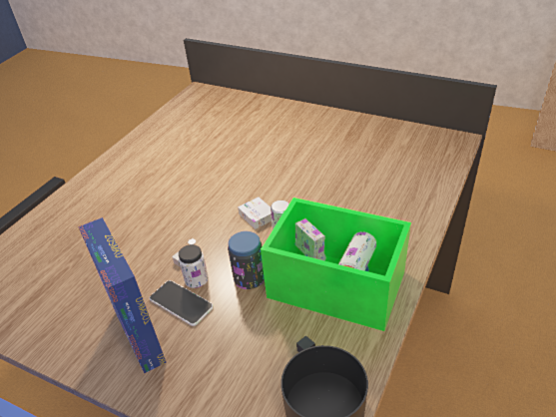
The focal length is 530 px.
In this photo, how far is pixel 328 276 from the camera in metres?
1.162

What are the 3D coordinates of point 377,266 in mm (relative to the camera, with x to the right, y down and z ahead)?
(258, 151, 1349)

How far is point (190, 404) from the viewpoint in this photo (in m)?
1.096

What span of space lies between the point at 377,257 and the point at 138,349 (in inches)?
24.31

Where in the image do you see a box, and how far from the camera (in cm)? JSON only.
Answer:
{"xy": [256, 212], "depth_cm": 151.9}

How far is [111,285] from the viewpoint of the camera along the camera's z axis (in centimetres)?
98.2

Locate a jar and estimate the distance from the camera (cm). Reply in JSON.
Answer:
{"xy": [359, 251], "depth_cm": 121.7}

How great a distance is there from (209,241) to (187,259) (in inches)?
7.96

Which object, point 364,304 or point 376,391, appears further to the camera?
point 364,304

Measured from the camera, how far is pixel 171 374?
1156 mm

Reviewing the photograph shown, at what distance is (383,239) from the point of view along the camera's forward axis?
1283 mm

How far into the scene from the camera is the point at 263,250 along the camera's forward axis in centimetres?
119.8

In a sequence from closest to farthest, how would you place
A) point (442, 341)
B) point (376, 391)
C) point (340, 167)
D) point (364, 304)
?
1. point (376, 391)
2. point (364, 304)
3. point (340, 167)
4. point (442, 341)

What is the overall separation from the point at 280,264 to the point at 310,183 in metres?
0.510

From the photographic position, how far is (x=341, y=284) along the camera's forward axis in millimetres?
1162

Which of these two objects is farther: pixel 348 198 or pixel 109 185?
pixel 109 185

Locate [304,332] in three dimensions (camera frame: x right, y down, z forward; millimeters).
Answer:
(63, 291, 1217)

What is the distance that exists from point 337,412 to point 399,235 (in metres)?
0.438

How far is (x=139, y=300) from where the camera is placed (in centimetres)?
103.7
